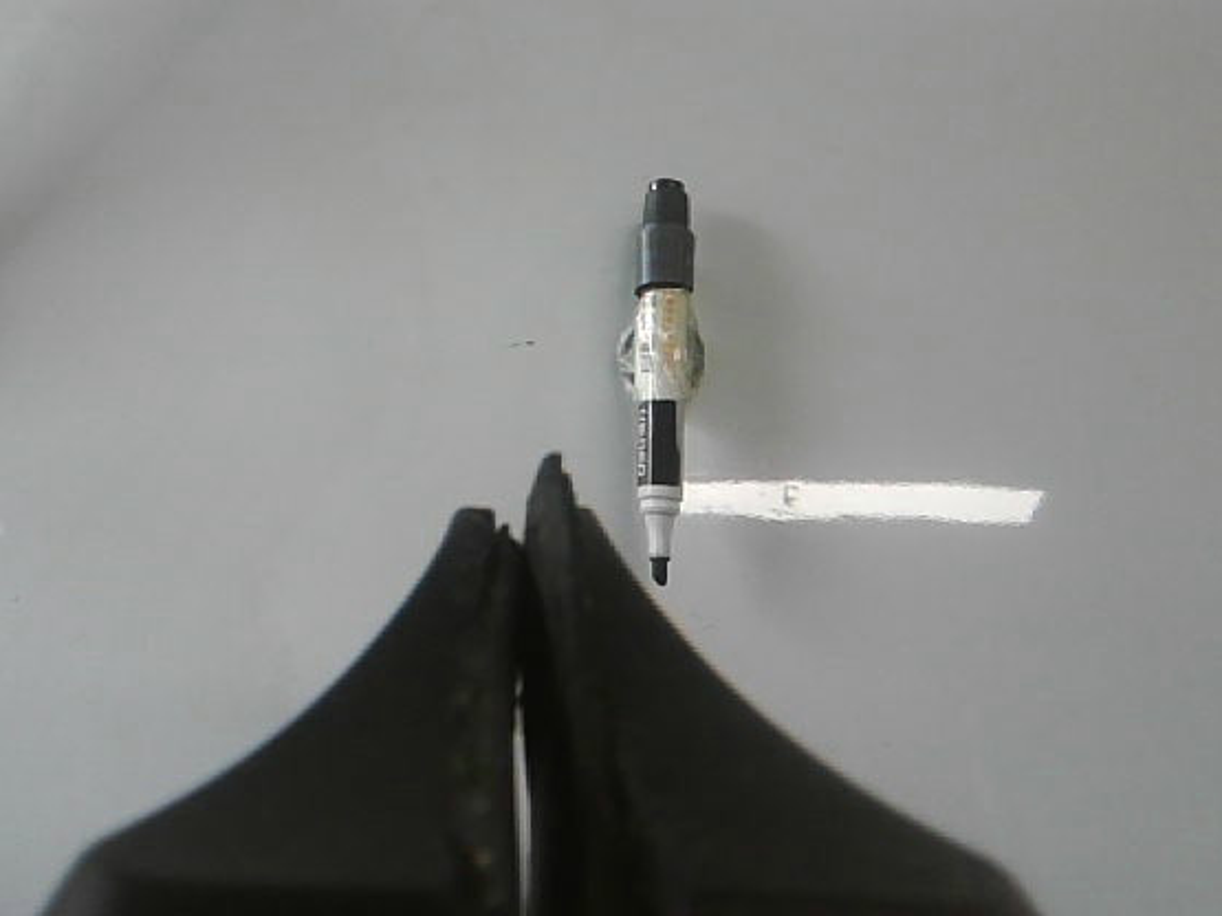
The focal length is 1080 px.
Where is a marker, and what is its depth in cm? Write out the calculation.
Location: (661, 349)
Edges: (625, 375), (697, 386)
Span in the image = √((697 - 625)² + (386 - 375)²) = 73 px
Actual span ≈ 2.4 cm
Distance from the camera = focal length · actual span / span in the image = 1080 · 2.4 / 73 = 35.5 cm
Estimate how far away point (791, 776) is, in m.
0.070
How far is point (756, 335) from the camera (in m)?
0.382
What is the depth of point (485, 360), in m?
0.385
